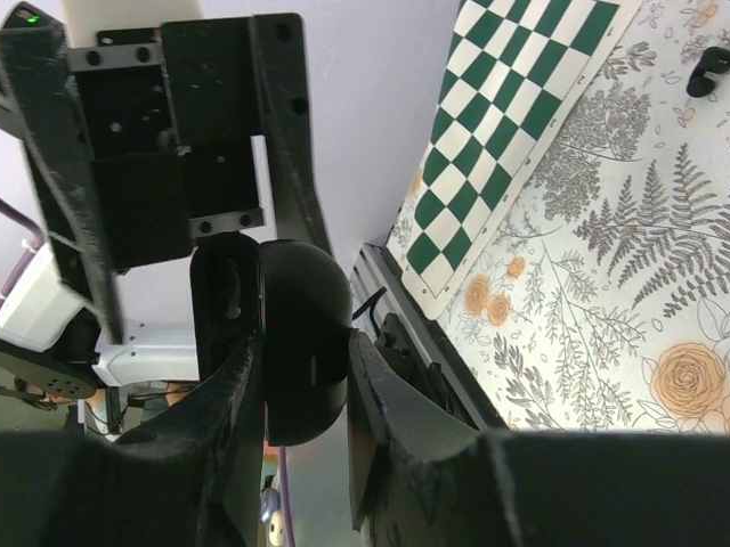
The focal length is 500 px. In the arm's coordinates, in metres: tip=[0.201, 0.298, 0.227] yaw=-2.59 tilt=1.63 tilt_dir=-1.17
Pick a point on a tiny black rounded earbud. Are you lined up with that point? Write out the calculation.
Tiny black rounded earbud: pixel (719, 59)
Spot straight below the gripper: right of the picture
Error right in the picture ≈ 0.100 m, ignoring height (the point only appears left of the landing spot because of the viewpoint)
Error up in the picture ≈ 0.187 m
Picture right, in the arm's axes = (cos(yaw), sin(yaw)) = (cos(-2.59), sin(-2.59)) = (-0.852, -0.524)
Picture up, in the arm's axes = (-sin(yaw), cos(yaw)) = (0.524, -0.852)
Move = error right · picture right + error up · picture up = 0.100 · (-0.852, -0.524) + 0.187 · (0.524, -0.852) = (0.013, -0.212) m
Goal = tip + move = (0.201, 0.298) + (0.013, -0.212) = (0.214, 0.086) m
Distance to move = √(0.013² + (-0.212)²) = 0.212 m
Lined up (within 0.02 m)? 0.212 ≥ 0.02, so no
